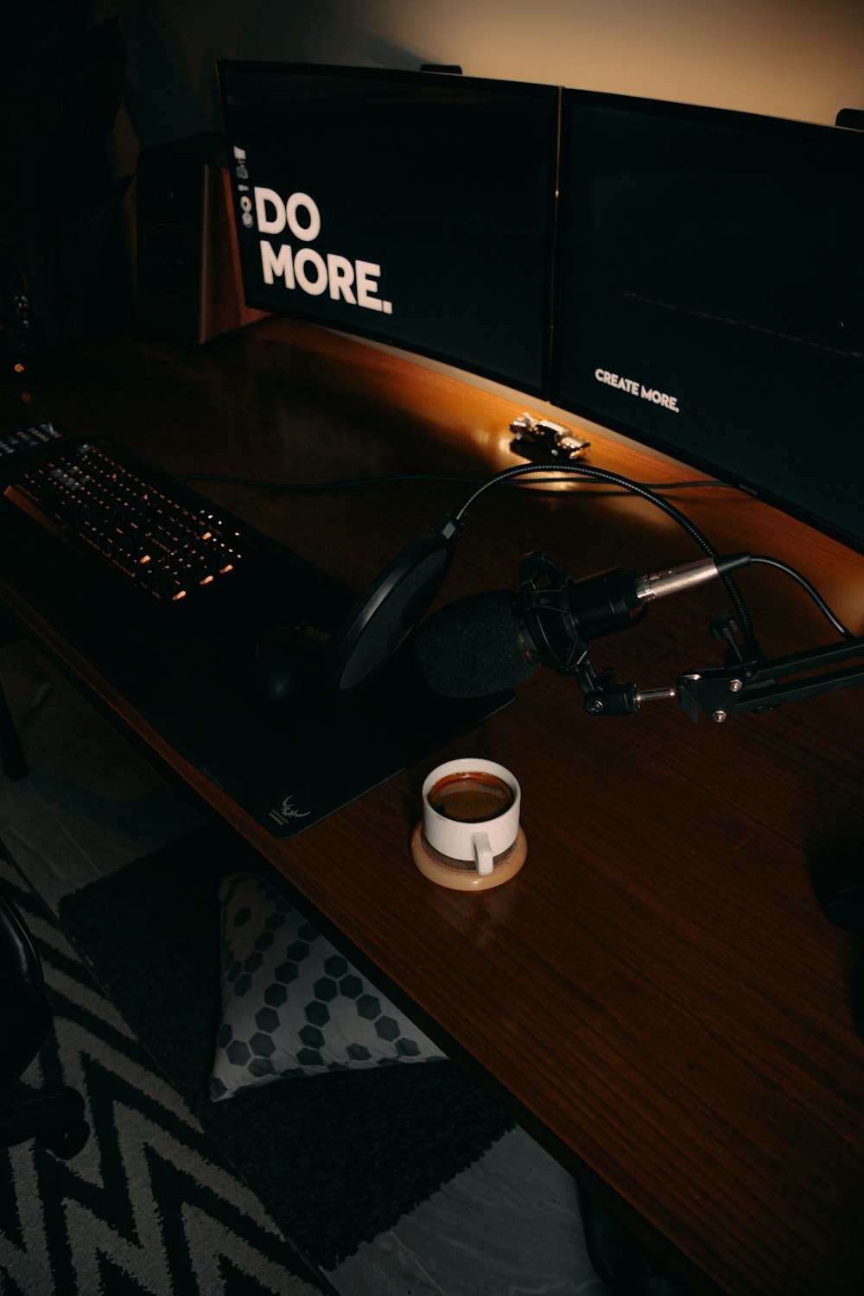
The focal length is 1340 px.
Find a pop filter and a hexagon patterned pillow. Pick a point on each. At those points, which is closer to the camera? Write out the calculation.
Pop filter: at (390, 606), depth ≈ 107.2 cm
Hexagon patterned pillow: at (295, 1000), depth ≈ 158.2 cm
Comparison: 107.2 < 158.2
Closer to the camera: pop filter
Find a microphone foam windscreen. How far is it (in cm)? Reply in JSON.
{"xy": [473, 645], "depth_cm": 104.6}
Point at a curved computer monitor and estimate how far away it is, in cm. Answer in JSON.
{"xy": [399, 209], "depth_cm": 157.4}
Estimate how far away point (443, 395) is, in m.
1.767
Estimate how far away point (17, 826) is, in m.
2.019
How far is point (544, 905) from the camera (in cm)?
106.1
